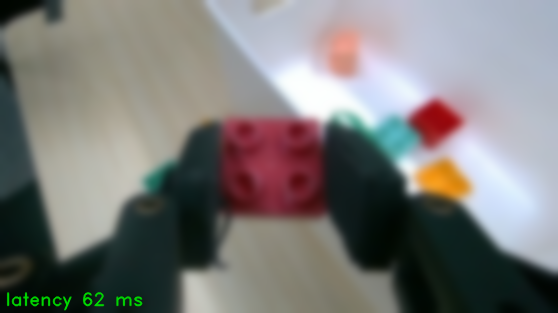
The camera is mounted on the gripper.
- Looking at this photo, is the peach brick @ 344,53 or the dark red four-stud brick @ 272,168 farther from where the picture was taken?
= peach brick
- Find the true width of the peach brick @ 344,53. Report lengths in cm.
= 2.6
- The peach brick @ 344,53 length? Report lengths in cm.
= 4.2
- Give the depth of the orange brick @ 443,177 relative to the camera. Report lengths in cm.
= 27.1
